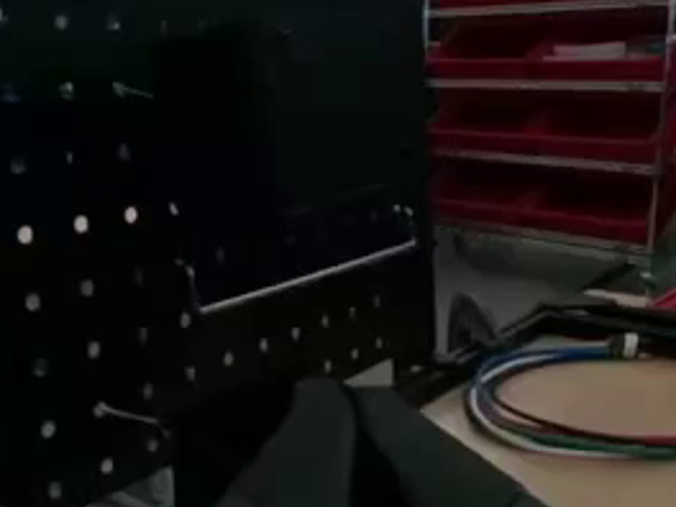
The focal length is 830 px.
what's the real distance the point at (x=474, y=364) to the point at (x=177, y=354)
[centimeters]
31.6

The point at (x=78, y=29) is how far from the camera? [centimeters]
38.7

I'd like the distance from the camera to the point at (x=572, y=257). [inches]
159.7

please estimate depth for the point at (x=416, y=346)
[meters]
0.670

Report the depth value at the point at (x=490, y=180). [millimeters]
4019

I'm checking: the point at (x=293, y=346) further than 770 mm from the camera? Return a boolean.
false

